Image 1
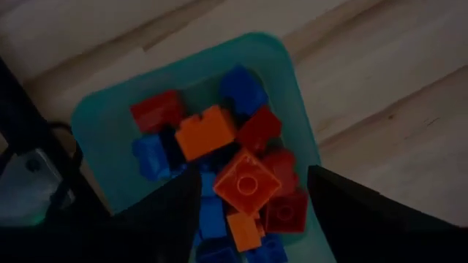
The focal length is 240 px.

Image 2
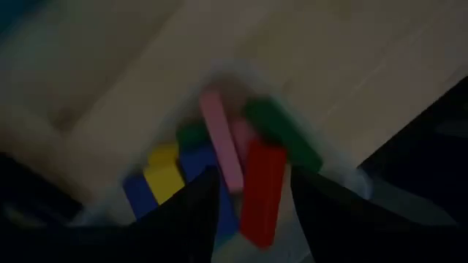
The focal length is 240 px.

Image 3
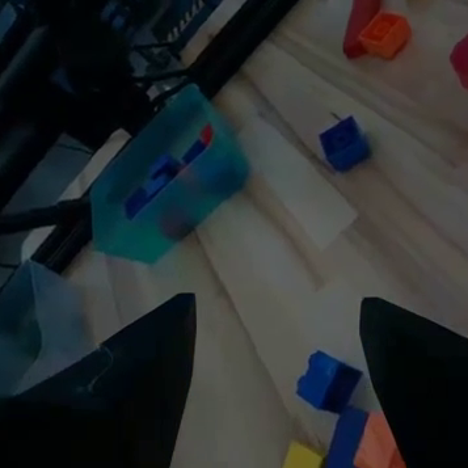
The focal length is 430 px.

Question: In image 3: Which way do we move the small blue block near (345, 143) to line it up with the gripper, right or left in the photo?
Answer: Left

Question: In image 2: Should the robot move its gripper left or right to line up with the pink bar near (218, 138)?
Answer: Left

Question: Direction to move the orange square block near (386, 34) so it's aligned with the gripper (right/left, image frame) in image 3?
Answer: Left

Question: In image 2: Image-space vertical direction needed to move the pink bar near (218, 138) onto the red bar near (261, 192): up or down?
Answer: Down

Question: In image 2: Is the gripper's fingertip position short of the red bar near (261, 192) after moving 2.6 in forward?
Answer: No

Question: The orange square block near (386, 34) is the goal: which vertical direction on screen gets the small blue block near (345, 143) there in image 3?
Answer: Up

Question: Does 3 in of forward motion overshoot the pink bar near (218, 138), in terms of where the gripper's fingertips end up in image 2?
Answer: Yes

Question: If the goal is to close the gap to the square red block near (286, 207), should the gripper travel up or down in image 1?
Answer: Down

